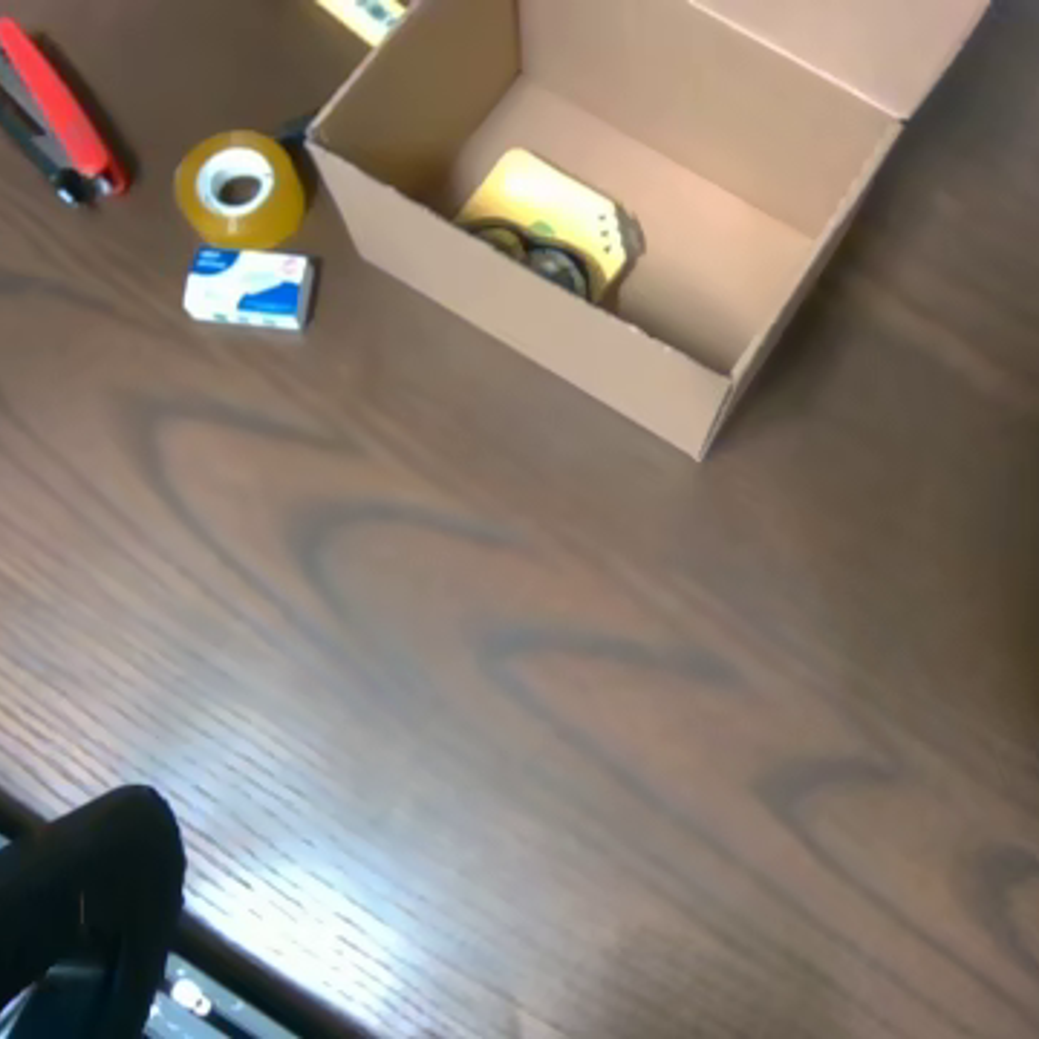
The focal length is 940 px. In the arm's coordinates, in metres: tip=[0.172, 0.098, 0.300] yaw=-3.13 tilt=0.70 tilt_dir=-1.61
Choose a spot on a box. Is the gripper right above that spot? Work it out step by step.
Box: pixel (561, 304)
Going straight down, the gripper lands at: (581, 796)
Gap right in the picture ≈ -0.011 m
Gap up in the picture ≈ 0.182 m
Picture right, in the arm's axes = (cos(yaw), sin(yaw)) = (cos(-3.13), sin(-3.13)) = (-1.000, -0.012)
Picture up, in the arm's axes = (-sin(yaw), cos(yaw)) = (0.012, -1.000)
Move = gap right × picture right + gap up × picture up = -0.011 × (-1.000, -0.012) + 0.182 × (0.012, -1.000) = (0.013, -0.182) m
Target = tip + move = (0.172, 0.098) + (0.013, -0.182) = (0.185, -0.084) m
Distance to move = √(0.013² + (-0.182)²) = 0.182 m
Lined up (within 0.02 m)? 0.182 ≥ 0.02, so no
